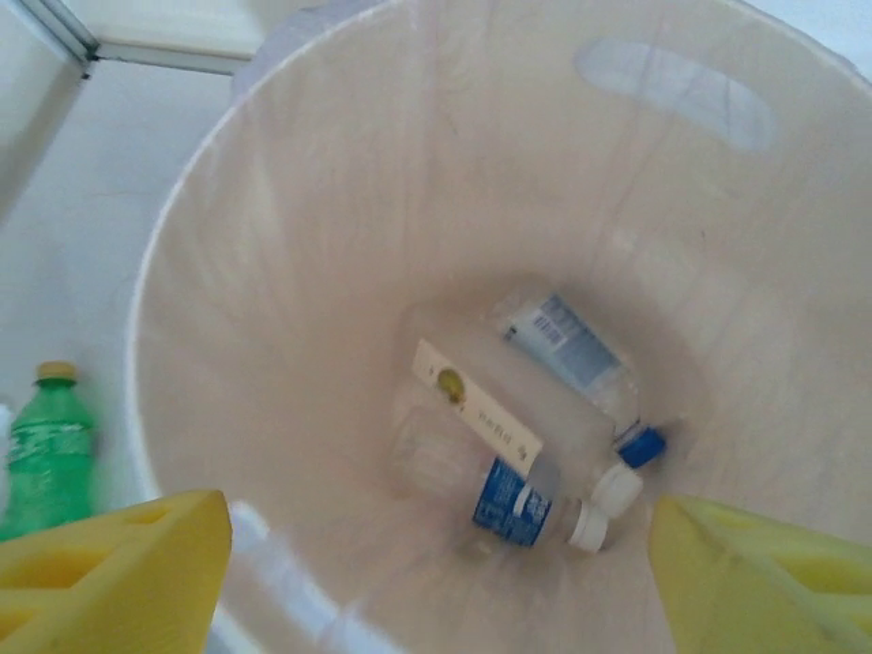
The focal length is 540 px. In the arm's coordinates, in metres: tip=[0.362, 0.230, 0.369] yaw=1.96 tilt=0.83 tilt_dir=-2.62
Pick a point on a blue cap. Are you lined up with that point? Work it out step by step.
Blue cap: at (649, 443)
Where the gripper would land, going straight down: (497, 523)
Gap right in the image ≈ 0.109 m
Gap up in the image ≈ 0.054 m
Image right, in the arm's axes = (cos(yaw), sin(yaw)) = (cos(1.96), sin(1.96)) = (-0.379, 0.925)
Image up, in the arm's axes = (-sin(yaw), cos(yaw)) = (-0.925, -0.379)
Move = gap right × image right + gap up × image up = 0.109 × (-0.379, 0.925) + 0.054 × (-0.925, -0.379) = (-0.091, 0.080) m
Target = tip + move = (0.362, 0.230) + (-0.091, 0.080) = (0.271, 0.310) m
Length of the move = √((-0.091)² + 0.080²) = 0.121 m
Lined up (within 0.02 m)? 0.121 ≥ 0.02, so no
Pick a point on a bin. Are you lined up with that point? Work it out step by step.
Bin: at (661, 156)
Where the gripper would land, going straight down: (497, 523)
Gap right in the image ≈ 0.090 m
Gap up in the image ≈ 0.167 m
Image right, in the arm's axes = (cos(yaw), sin(yaw)) = (cos(1.96), sin(1.96)) = (-0.379, 0.925)
Image up, in the arm's axes = (-sin(yaw), cos(yaw)) = (-0.925, -0.379)
Move = gap right × image right + gap up × image up = 0.090 × (-0.379, 0.925) + 0.167 × (-0.925, -0.379) = (-0.189, 0.020) m
Target = tip + move = (0.362, 0.230) + (-0.189, 0.020) = (0.173, 0.250) m
Length of the move = √((-0.189)² + 0.020²) = 0.190 m
Lined up (within 0.02 m)? 0.190 ≥ 0.02, so no
